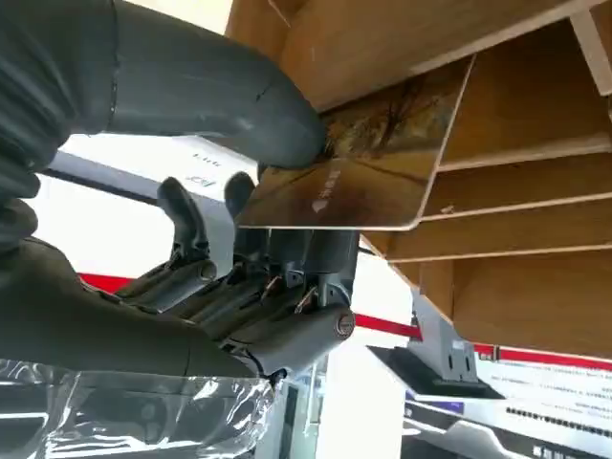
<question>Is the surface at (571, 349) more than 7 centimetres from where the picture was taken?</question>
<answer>Yes</answer>
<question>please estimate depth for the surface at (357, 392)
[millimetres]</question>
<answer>I'd estimate 3420 millimetres.</answer>
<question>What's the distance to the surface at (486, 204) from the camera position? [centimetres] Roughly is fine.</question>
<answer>About 14 centimetres from the camera.</answer>
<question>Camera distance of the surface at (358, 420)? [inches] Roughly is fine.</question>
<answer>The depth is 135 inches.</answer>
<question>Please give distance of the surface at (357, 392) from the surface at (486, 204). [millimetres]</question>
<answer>Roughly 3575 millimetres.</answer>
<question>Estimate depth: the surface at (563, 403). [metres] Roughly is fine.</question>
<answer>It's about 5.79 metres away.</answer>
